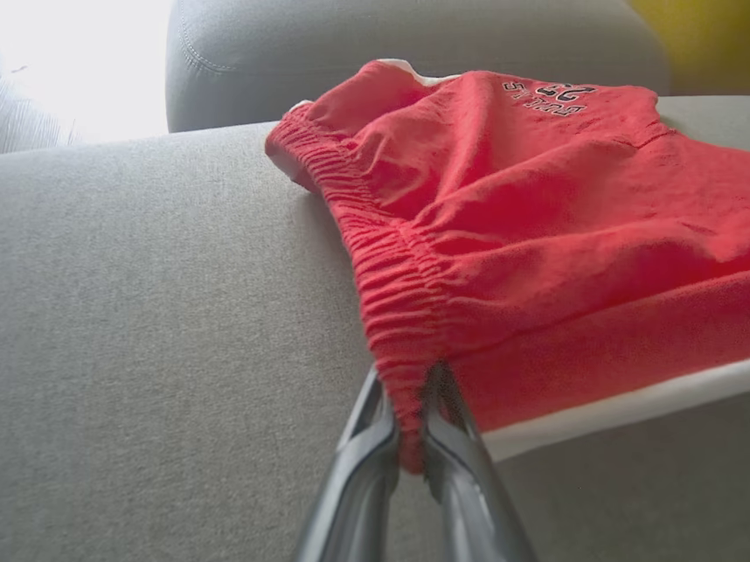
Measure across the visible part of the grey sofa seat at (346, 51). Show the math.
Actual size ≈ 53.8 cm
Edges: (167, 66), (648, 28)
Size in the image = √((648 - 167)² + (66 - 28)²) = 482 px
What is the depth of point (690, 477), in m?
0.15
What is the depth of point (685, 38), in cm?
52.8
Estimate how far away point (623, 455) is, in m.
0.16
